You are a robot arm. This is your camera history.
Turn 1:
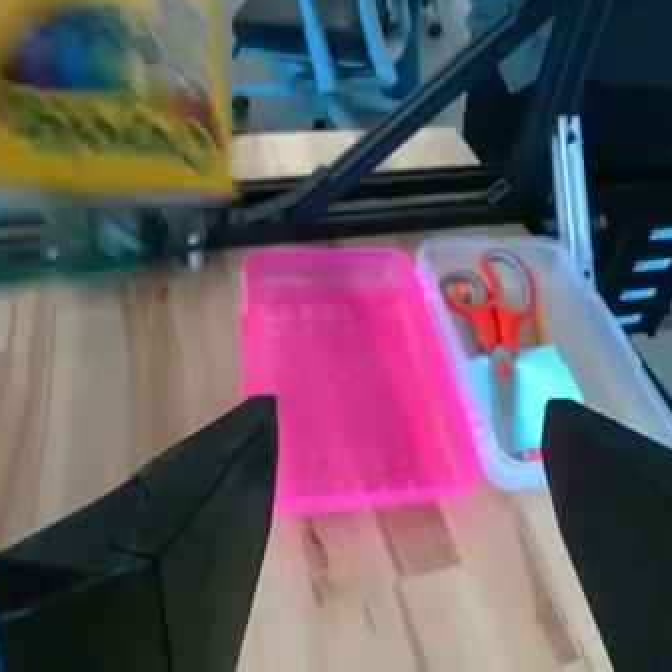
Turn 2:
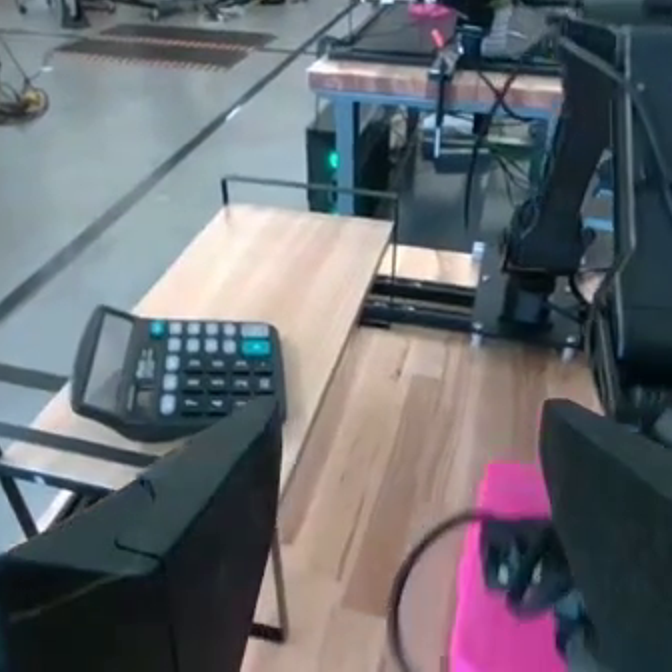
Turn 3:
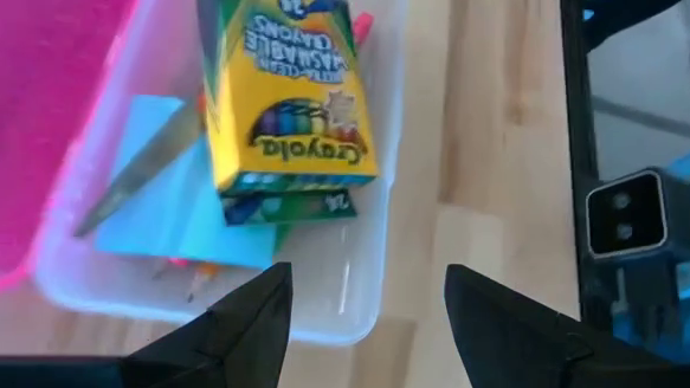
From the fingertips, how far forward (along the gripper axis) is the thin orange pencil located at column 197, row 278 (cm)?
6.9 cm.
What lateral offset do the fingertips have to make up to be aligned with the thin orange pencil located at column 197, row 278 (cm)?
8.1 cm to the left.
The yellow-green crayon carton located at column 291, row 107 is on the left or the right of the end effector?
Left.
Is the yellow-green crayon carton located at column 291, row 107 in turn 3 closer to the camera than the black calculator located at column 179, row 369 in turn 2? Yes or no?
Yes.
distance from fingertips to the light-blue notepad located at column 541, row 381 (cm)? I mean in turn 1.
35.4 cm.
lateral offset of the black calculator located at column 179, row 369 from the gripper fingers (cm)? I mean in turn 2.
15.1 cm to the left.
